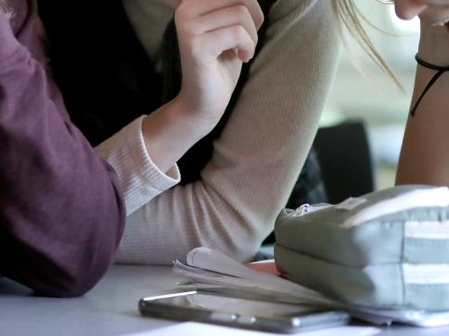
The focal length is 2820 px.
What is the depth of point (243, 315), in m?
2.08
